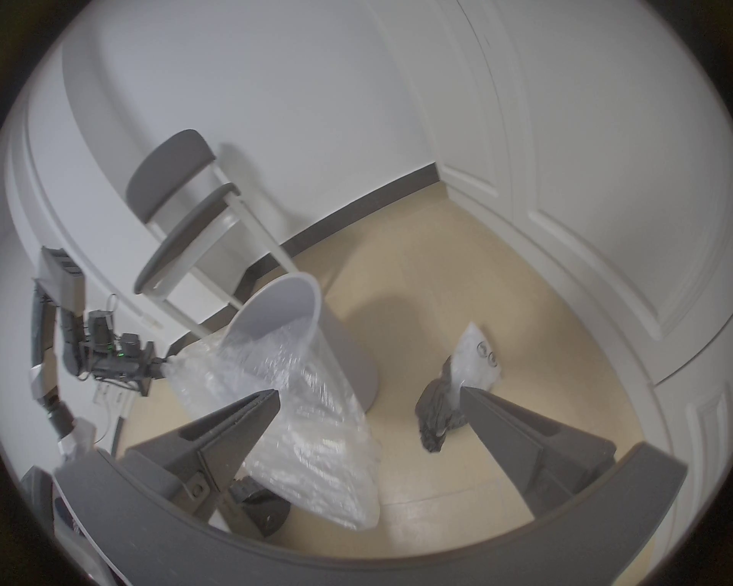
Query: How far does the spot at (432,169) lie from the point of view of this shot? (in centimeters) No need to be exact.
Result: 79 centimeters
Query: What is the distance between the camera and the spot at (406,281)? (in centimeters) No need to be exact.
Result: 52 centimeters
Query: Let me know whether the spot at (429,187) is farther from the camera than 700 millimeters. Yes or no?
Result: yes
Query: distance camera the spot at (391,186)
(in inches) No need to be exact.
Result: 33 inches
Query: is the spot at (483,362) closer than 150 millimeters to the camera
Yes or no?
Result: no
